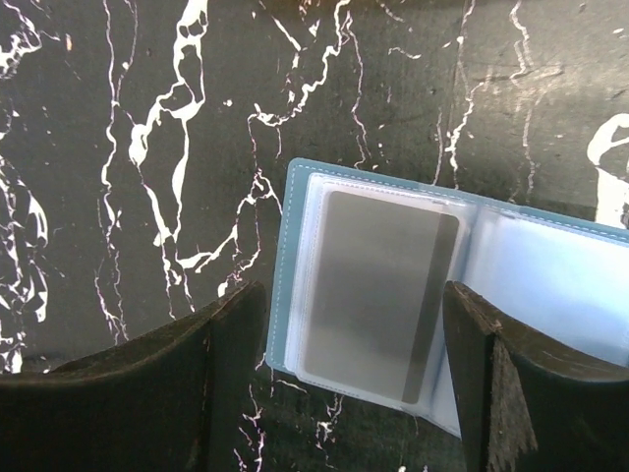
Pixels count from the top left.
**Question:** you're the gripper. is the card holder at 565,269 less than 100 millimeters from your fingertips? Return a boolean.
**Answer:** True

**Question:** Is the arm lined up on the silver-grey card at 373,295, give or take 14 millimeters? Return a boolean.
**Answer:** False

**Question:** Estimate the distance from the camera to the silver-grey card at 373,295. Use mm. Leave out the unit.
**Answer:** 182

